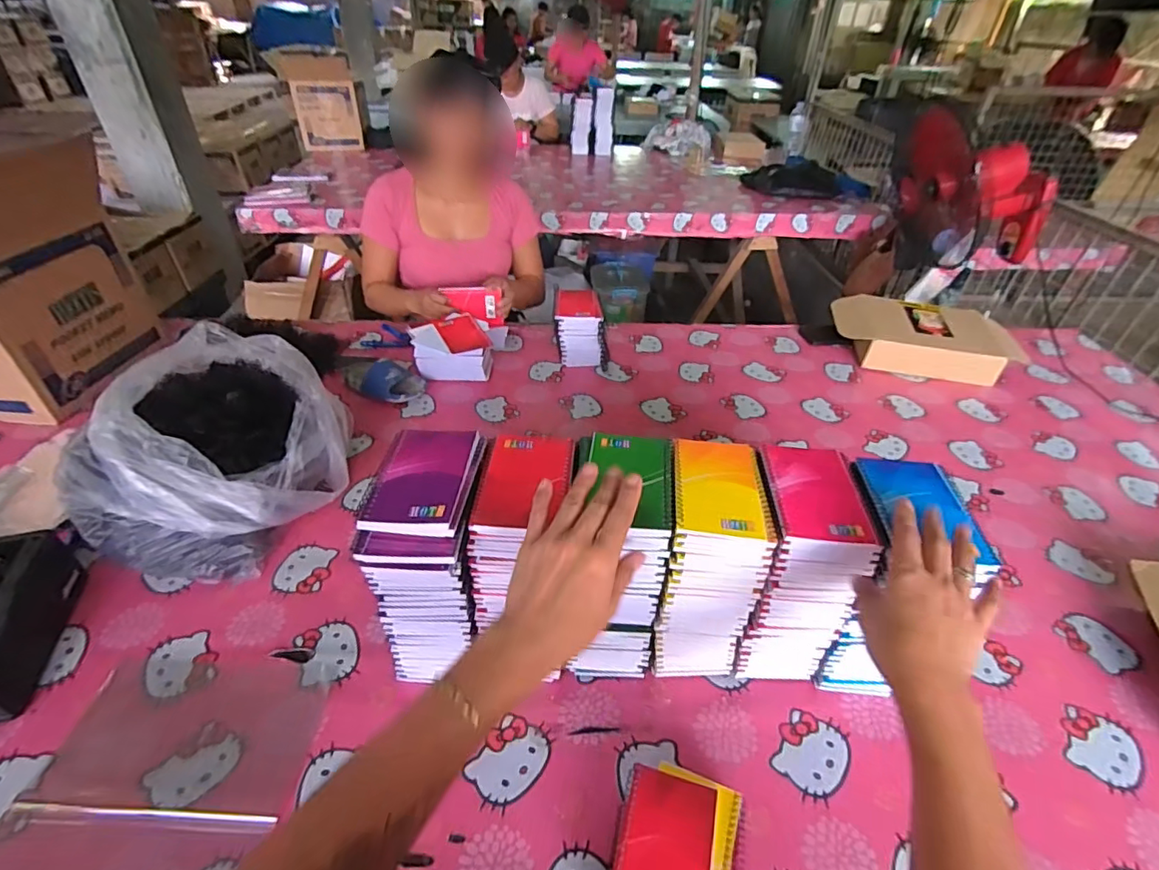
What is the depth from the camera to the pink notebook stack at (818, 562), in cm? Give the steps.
Opposite edges: (827, 449), (801, 680)
Physical size across the view ~ 25.5 cm
Size in the image = sqrt((827 - 801)**2 + (680 - 449)**2) = 232 px
Focal length ~ 550 px
Depth = focal length * physical size / size in the image = 550 * 25.5 / 232 = 60.5 cm
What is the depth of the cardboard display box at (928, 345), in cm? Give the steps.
Opposite edges: (836, 331), (1027, 358)
Physical size across the view ~ 42.4 cm
Size in the image = sqrt((1027 - 836)**2 + (358 - 331)**2) = 193 px
Depth = focal length * physical size / size in the image = 550 * 42.4 / 193 = 120.8 cm
